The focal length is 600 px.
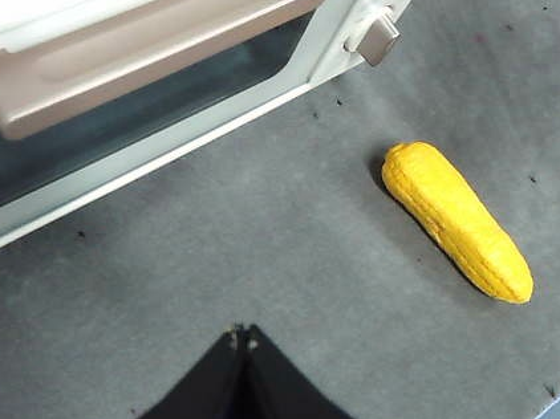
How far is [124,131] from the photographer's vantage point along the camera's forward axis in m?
0.30

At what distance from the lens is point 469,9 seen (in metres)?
0.54

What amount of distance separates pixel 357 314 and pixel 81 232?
0.605ft

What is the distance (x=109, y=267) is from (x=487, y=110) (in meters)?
0.33

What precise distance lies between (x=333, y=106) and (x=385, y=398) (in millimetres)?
214

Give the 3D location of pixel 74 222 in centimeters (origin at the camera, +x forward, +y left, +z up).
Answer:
(36.6, 12.7, -0.8)

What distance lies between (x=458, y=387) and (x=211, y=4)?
0.30 meters

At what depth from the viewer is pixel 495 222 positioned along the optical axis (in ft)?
1.40

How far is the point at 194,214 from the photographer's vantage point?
1.287ft

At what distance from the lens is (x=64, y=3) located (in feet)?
0.62

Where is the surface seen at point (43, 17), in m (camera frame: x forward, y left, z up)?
(0.188, 0.075, 0.061)

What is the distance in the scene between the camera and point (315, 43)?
0.36m

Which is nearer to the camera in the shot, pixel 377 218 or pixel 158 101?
pixel 158 101

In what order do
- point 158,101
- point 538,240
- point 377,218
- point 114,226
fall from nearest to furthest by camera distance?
1. point 158,101
2. point 114,226
3. point 377,218
4. point 538,240

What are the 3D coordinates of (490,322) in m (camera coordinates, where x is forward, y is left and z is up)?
(0.425, -0.144, -0.078)

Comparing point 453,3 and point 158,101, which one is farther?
point 453,3

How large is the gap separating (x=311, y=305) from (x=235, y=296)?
0.05 meters

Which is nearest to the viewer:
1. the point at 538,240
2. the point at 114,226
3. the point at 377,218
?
the point at 114,226

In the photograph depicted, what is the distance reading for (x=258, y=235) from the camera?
399 mm

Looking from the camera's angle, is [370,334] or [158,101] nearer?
[158,101]

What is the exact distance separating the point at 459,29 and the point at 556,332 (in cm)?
26.1

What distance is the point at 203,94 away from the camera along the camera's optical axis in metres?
0.33

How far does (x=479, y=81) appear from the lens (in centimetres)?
51.4
